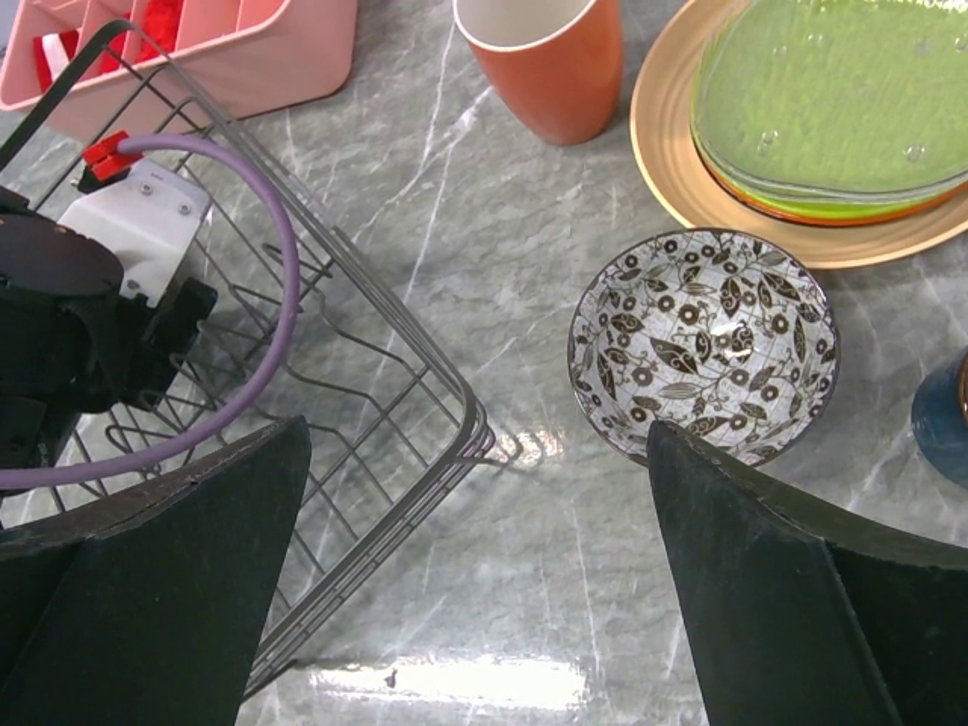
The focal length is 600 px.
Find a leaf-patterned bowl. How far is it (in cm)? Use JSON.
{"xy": [704, 331], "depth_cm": 31.5}
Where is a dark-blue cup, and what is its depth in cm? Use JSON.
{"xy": [940, 412], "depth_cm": 23.0}
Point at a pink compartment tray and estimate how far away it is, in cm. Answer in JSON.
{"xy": [263, 56], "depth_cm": 42.2}
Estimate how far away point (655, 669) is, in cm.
29.5
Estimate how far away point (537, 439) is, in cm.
34.5
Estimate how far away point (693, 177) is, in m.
0.332
